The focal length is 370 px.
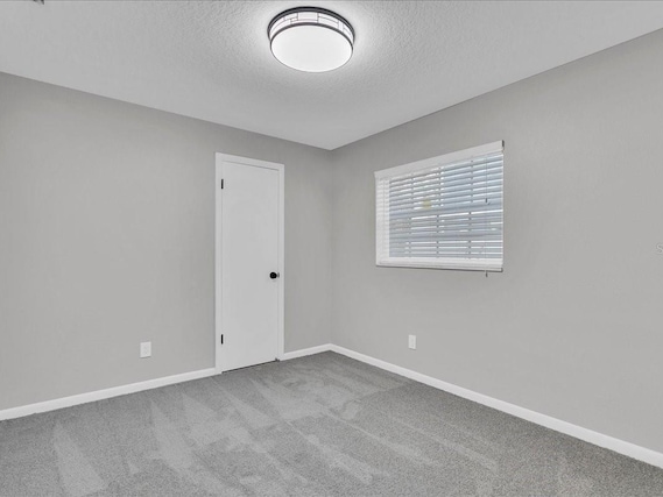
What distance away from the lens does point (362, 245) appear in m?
4.07

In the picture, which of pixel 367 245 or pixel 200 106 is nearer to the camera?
pixel 200 106

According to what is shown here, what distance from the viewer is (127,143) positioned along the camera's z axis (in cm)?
317

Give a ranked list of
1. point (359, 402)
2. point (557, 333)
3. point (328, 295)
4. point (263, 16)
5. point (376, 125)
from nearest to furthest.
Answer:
point (263, 16) < point (557, 333) < point (359, 402) < point (376, 125) < point (328, 295)

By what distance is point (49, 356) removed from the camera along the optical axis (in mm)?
2831

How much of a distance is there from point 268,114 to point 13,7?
69.5 inches

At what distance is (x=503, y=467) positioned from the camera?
2027mm

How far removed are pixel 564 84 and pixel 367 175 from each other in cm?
199

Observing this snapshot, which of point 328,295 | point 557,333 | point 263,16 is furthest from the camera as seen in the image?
point 328,295

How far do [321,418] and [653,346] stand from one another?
208 cm

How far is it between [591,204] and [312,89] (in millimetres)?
2071

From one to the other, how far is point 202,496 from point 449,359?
2.10 m

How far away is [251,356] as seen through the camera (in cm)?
387

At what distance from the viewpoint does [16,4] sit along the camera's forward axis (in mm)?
1951

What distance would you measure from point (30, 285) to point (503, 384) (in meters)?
3.54

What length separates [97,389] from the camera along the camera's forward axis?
3.01 metres

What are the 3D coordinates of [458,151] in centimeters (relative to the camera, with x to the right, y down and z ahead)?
(105, -80, 305)

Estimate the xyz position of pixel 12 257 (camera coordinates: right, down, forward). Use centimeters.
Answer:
(-225, 7, 271)

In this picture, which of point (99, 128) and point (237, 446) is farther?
point (99, 128)

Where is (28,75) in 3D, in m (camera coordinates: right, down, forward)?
(-2.14, -1.23, 2.72)

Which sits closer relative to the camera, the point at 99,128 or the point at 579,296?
the point at 579,296

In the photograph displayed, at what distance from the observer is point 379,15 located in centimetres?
196

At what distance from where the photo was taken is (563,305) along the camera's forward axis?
242 cm
